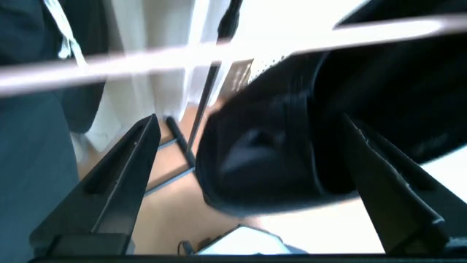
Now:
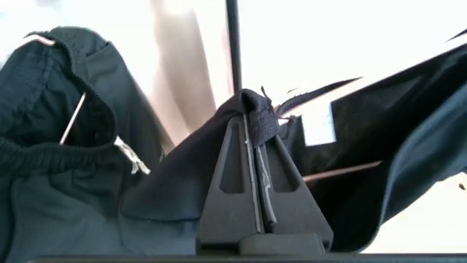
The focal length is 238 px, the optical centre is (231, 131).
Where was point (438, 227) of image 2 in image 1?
[349, 210]
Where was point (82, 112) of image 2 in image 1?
out of view
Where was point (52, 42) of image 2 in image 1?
out of view
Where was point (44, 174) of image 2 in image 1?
out of view
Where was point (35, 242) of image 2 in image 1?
out of view
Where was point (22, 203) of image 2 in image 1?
out of view
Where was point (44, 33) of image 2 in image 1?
out of view
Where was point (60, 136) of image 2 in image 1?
out of view
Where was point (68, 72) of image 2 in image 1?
out of view
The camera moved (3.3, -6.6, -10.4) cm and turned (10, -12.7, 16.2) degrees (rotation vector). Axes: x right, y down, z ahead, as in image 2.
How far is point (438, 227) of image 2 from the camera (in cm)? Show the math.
Match in image 1: (349, 210)
Lens distortion: small
With the camera's turn undone = (349, 210) rotated by (-10, 12.7, -16.2) degrees = (466, 222)
Disparity in x = 466 - 438 = 28 px
Pixels from centre = 466 - 231 = 235 px
Depth = (focal length * move right - pixels from centre * move ahead) / disparity = (238 * 3.3 - 235 * (-10.4)) / 28 = (785.4 - (-2444)) / 28 = 3229.4 / 28 = 115.3 cm
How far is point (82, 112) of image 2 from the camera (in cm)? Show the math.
Match in image 1: out of view, so can't triangulate
Estimated depth: about 37.3 cm
